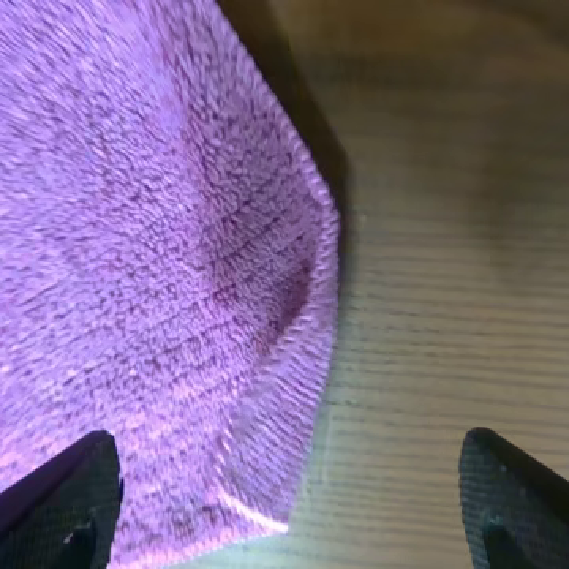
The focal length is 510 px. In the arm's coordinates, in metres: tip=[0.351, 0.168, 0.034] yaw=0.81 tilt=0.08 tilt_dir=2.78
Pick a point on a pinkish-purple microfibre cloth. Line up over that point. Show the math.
Pinkish-purple microfibre cloth: at (60, 215)
Going straight down, the gripper lands at: (286, 392)
Offset right in the picture ≈ -0.056 m
Offset up in the picture ≈ 0.037 m
Picture right, in the arm's axes = (cos(yaw), sin(yaw)) = (cos(0.81), sin(0.81)) = (0.689, 0.724)
Picture up, in the arm's axes = (-sin(yaw), cos(yaw)) = (-0.724, 0.689)
Move = offset right · picture right + offset up · picture up = -0.056 · (0.689, 0.724) + 0.037 · (-0.724, 0.689) = (-0.065, -0.015) m
Target = tip + move = (0.351, 0.168) + (-0.065, -0.015) = (0.286, 0.153) m
Length of the move = √((-0.065)² + (-0.015)²) = 0.067 m
Lined up before the move (within 0.02 m)? 0.067 ≥ 0.02, so no
